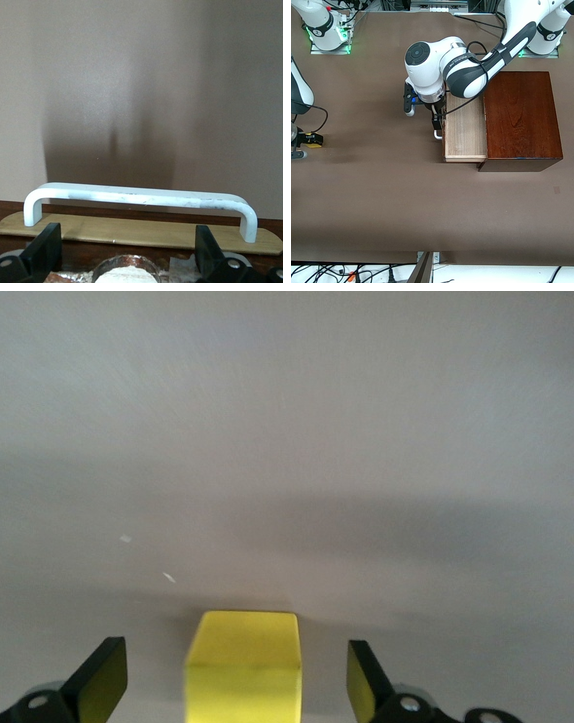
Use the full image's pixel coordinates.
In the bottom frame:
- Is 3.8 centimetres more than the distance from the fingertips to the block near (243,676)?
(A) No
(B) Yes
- B
